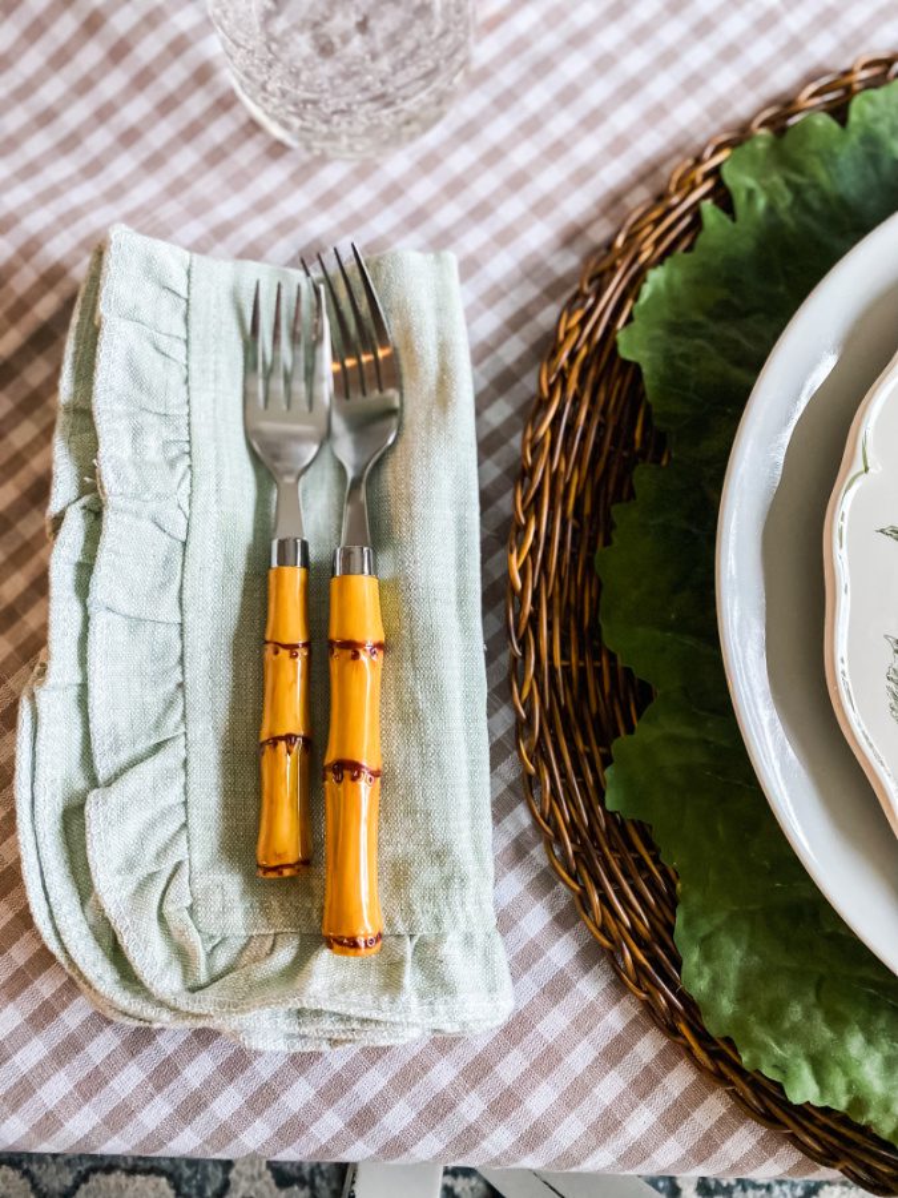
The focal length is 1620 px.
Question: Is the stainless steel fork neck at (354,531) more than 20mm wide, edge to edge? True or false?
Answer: false

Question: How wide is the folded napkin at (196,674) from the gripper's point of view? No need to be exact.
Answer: 138mm

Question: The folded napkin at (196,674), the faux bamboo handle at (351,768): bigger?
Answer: the folded napkin

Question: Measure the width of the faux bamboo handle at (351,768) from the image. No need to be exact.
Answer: 15mm

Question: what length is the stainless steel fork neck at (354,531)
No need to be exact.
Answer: 30mm

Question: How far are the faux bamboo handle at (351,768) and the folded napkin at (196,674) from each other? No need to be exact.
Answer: 57mm

